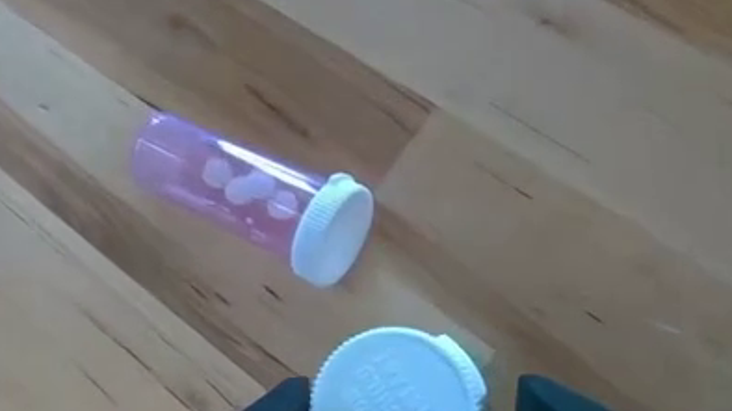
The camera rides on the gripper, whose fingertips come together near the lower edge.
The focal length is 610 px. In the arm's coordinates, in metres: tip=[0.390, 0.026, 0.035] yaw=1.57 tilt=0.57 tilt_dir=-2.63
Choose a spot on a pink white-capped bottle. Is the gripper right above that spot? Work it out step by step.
Pink white-capped bottle: at (248, 198)
Going straight down, the gripper lands at: (426, 399)
Gap right in the picture: about -0.060 m
Gap up in the picture: about 0.054 m
Picture right, in the arm's axes = (cos(yaw), sin(yaw)) = (cos(1.57), sin(1.57)) = (0.001, 1.000)
Picture up, in the arm's axes = (-sin(yaw), cos(yaw)) = (-1.000, 0.001)
Move = gap right * picture right + gap up * picture up = -0.060 * (0.001, 1.000) + 0.054 * (-1.000, 0.001) = (-0.054, -0.060) m
New position = tip + move = (0.390, 0.026) + (-0.054, -0.060) = (0.336, -0.034) m
Length of the move = sqrt((-0.054)^2 + (-0.060)^2) = 0.081 m
Lined up (within 0.02 m)? 0.081 >= 0.02, so no
